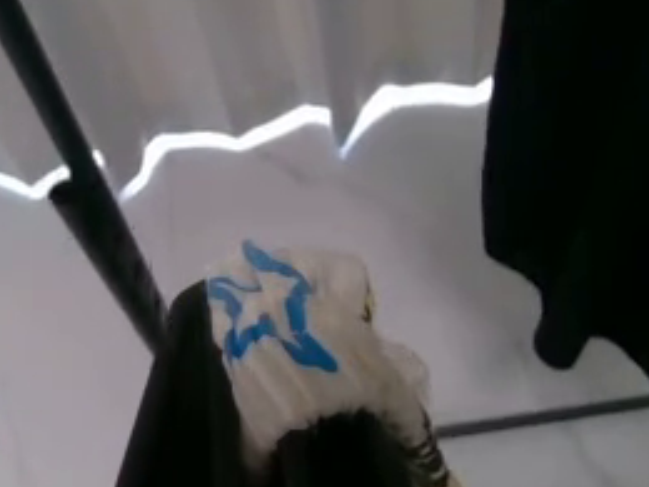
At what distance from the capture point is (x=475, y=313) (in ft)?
4.136

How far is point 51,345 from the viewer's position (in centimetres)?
128.2

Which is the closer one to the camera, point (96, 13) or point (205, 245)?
point (96, 13)

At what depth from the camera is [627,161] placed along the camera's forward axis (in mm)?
627

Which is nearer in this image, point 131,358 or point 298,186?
point 131,358

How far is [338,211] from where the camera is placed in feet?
4.518

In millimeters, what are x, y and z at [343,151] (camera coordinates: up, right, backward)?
(154, 24, -1430)

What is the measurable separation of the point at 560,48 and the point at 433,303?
0.698 meters

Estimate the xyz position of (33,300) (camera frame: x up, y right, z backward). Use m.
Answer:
(-0.096, -0.496, -1.328)

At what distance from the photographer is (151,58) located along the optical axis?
127.8 centimetres

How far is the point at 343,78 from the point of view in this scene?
4.398 feet

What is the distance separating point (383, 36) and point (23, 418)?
32.13 inches

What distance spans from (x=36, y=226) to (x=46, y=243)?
0.045 meters

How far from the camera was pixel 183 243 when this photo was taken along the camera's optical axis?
137.3cm

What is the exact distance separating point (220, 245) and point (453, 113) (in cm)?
44.8

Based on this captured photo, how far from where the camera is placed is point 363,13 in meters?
1.268

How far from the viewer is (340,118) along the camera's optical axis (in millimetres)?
1389

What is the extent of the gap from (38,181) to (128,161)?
0.179 metres

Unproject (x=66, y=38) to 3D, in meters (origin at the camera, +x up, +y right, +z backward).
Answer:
(0.311, -0.391, -1.213)

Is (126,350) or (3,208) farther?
(3,208)

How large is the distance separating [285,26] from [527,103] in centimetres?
67.1
